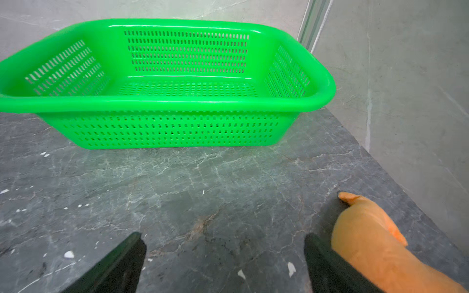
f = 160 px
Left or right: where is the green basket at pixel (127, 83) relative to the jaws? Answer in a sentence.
To bring the tool in line with the green basket at pixel (127, 83), nudge it left.

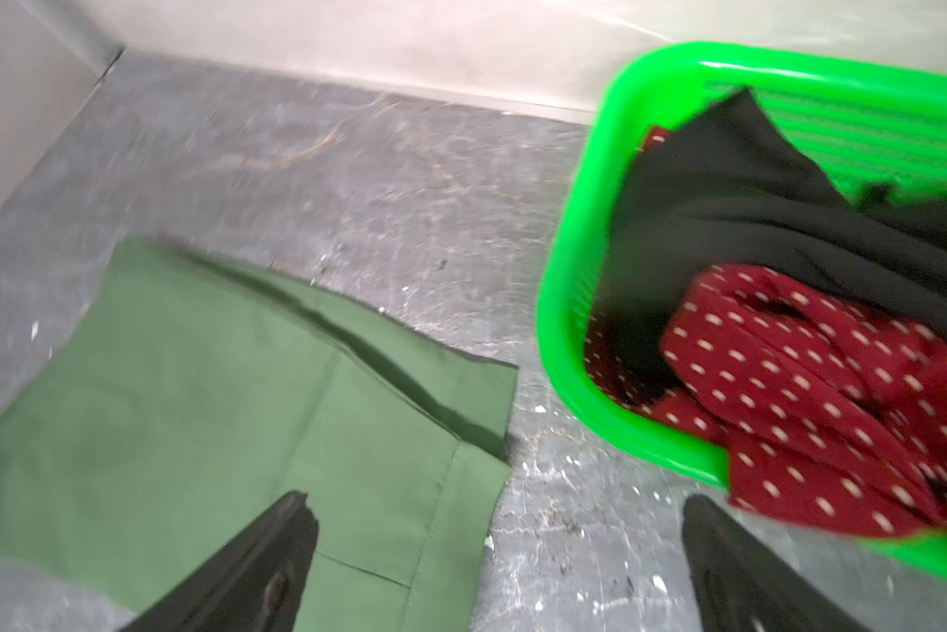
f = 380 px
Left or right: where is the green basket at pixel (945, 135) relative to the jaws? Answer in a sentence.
To bring the tool in line with the green basket at pixel (945, 135), nudge it right.

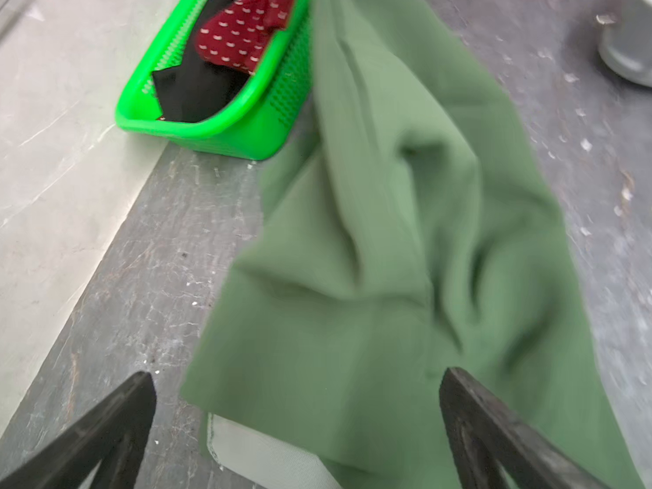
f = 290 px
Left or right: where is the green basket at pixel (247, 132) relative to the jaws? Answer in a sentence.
To bring the tool in line with the green basket at pixel (247, 132), nudge it left.

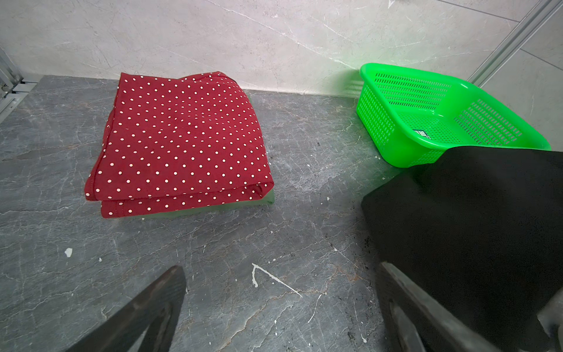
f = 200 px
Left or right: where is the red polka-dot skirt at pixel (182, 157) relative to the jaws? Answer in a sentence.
To bring the tool in line with the red polka-dot skirt at pixel (182, 157), nudge it left.

